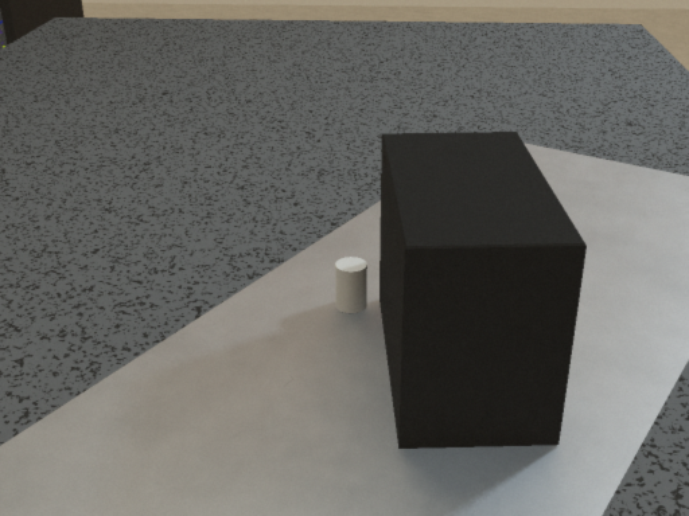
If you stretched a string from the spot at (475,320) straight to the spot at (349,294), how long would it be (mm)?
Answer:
131 mm
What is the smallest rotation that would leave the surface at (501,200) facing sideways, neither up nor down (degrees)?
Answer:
90 deg
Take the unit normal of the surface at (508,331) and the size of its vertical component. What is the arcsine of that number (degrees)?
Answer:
0 deg
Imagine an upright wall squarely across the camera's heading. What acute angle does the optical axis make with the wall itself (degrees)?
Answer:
62 deg
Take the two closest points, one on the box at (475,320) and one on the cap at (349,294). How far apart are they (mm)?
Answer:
7 mm
